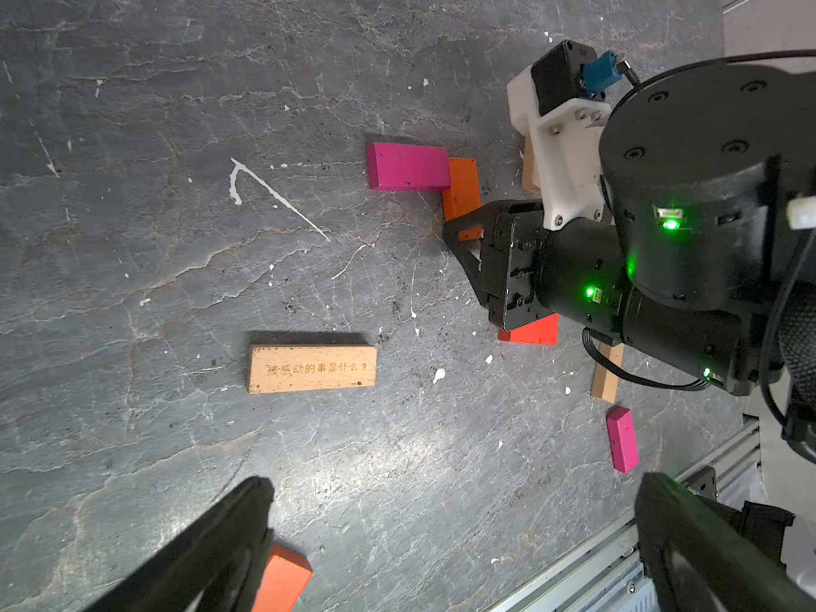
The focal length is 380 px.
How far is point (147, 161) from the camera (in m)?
0.199
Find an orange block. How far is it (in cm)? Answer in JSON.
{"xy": [285, 578], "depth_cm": 21.9}
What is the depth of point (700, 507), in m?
0.078
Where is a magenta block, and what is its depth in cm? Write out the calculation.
Location: (402, 168)
Edges: (408, 145), (408, 190)
Apparent size = 190 - 145 = 45 px
Physical size: about 3.0 cm
Distance = focal length * physical size / apparent size = 380 * 3.0 / 45 = 25.3 cm
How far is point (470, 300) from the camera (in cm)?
31.9
